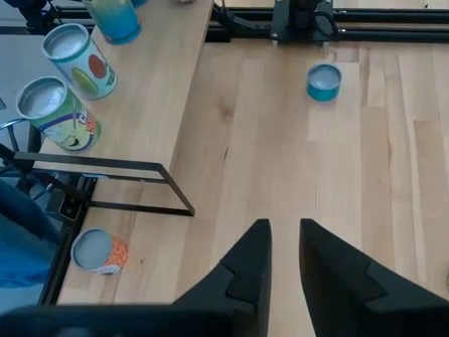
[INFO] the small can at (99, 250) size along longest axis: 8.2 centimeters
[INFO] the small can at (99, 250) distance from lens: 48.9 centimeters
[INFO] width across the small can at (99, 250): 5.8 centimeters
